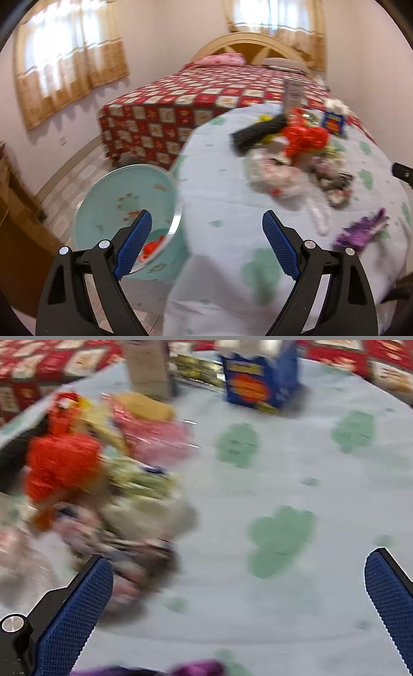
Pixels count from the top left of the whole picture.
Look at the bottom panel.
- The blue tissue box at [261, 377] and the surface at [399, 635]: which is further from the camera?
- The blue tissue box at [261, 377].
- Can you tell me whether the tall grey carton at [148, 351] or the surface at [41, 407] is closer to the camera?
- The tall grey carton at [148, 351].
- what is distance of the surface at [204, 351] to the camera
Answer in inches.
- 19.4 inches.
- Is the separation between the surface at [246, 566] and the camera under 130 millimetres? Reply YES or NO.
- NO.
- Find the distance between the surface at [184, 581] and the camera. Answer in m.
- 0.226 metres.
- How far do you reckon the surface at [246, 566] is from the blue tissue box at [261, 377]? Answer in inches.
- 8.2 inches.
